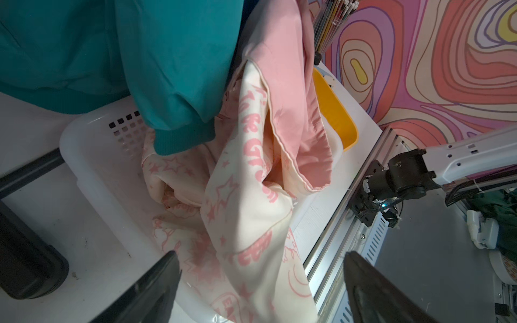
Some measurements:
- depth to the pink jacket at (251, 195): 10 centimetres
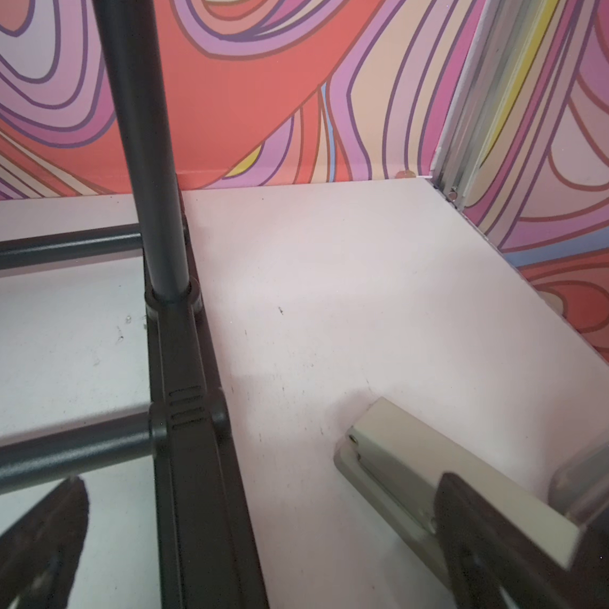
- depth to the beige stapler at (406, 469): 15 centimetres
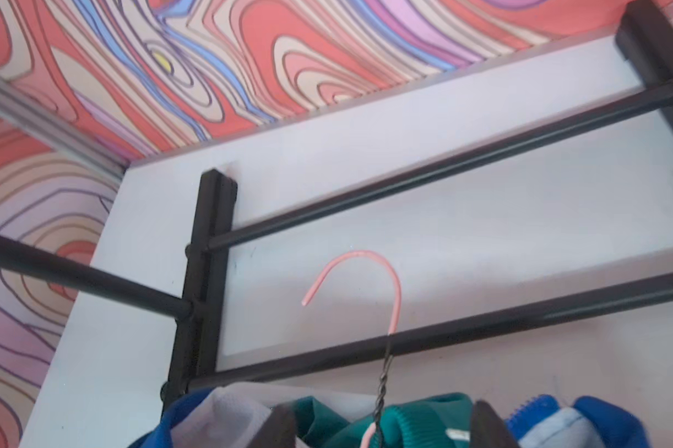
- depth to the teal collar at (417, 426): 18 centimetres
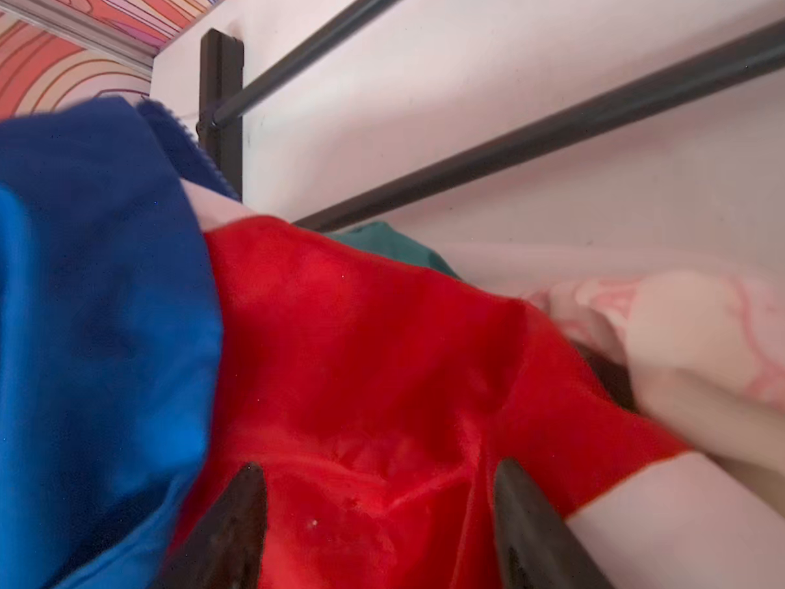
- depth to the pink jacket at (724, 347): 9 centimetres
